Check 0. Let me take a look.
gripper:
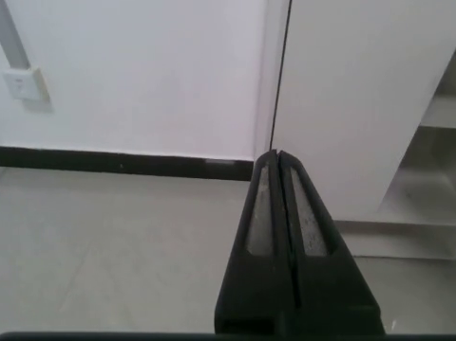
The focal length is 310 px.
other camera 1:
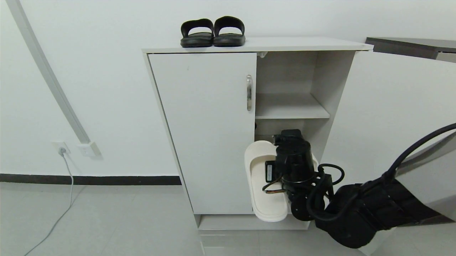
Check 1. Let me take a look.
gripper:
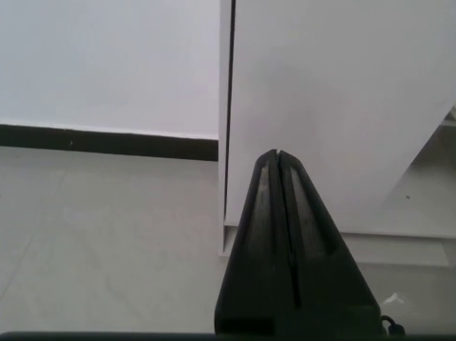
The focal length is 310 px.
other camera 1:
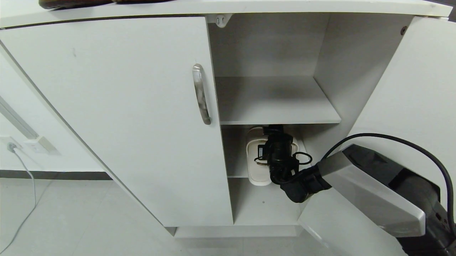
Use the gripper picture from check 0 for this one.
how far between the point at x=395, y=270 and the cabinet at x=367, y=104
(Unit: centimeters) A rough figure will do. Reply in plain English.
approx 37 centimetres
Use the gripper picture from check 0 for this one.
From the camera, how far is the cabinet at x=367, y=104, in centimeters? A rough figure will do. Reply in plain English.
The camera is 38 centimetres from the cabinet at x=367, y=104.
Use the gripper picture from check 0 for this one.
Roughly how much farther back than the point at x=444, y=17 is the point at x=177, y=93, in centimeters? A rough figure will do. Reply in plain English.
The point at x=177, y=93 sits 30 centimetres further back.
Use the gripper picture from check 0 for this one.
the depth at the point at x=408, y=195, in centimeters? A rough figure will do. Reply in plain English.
That's 57 centimetres.
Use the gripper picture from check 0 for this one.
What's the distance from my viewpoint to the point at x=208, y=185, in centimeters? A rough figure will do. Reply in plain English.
That's 70 centimetres.
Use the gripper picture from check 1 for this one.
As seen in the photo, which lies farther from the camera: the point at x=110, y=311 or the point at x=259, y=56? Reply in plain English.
The more distant is the point at x=110, y=311.
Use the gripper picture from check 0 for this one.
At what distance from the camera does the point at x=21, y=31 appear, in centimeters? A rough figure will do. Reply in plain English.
About 57 centimetres from the camera.
